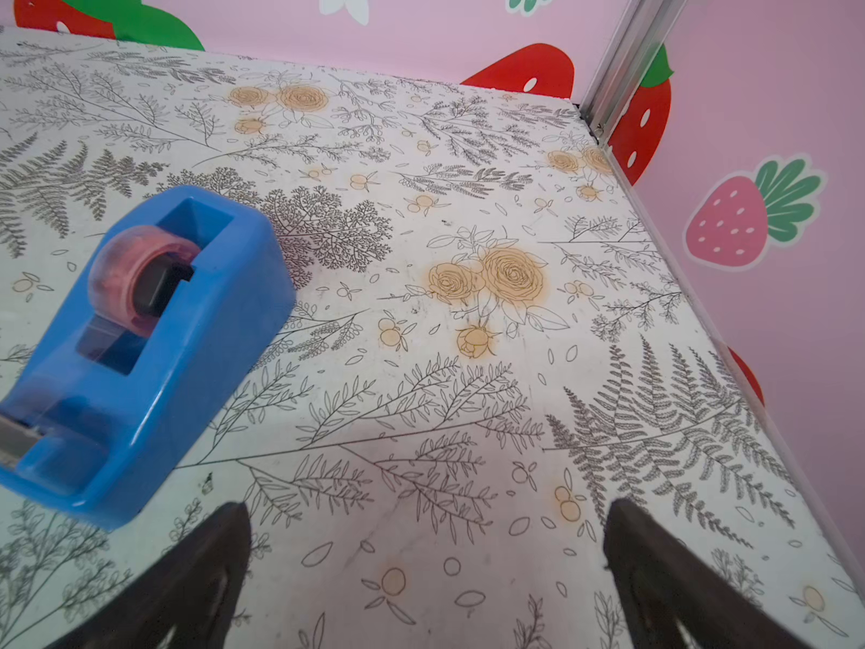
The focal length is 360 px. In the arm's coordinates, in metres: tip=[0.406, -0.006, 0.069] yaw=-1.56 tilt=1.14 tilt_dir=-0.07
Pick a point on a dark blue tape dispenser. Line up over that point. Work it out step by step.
Dark blue tape dispenser: pixel (172, 314)
Spot straight below the gripper: (401, 556)
Error right in the image ≈ -0.090 m
Error up in the image ≈ 0.061 m
Image right, in the arm's axes = (cos(yaw), sin(yaw)) = (cos(-1.56), sin(-1.56)) = (0.011, -1.000)
Image up, in the arm's axes = (-sin(yaw), cos(yaw)) = (1.000, 0.011)
Move = error right × image right + error up × image up = -0.090 × (0.011, -1.000) + 0.061 × (1.000, 0.011) = (0.060, 0.091) m
Target = tip + move = (0.406, -0.006) + (0.060, 0.091) = (0.466, 0.085) m
Length of the move = √(0.060² + 0.091²) = 0.109 m
Lined up already (within 0.02 m)? 0.109 ≥ 0.02, so no
